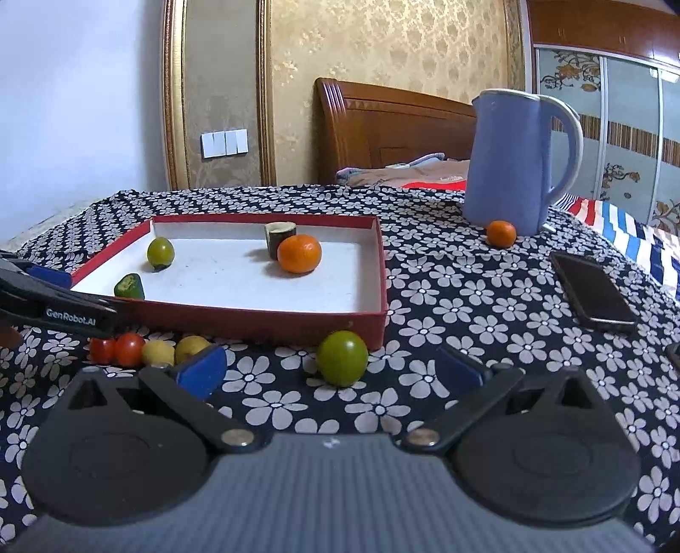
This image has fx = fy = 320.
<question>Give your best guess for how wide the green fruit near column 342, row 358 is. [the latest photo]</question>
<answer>Approximately 3.4 centimeters.</answer>
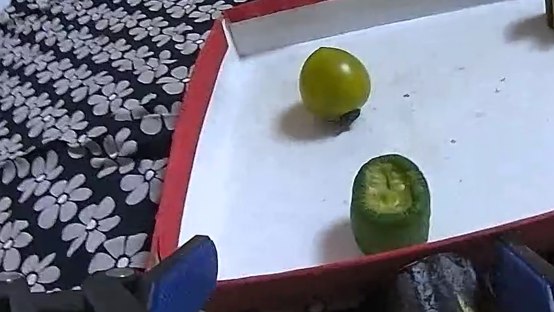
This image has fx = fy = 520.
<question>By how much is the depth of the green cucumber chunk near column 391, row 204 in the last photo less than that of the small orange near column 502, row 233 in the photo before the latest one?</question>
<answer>20.5 centimeters.</answer>
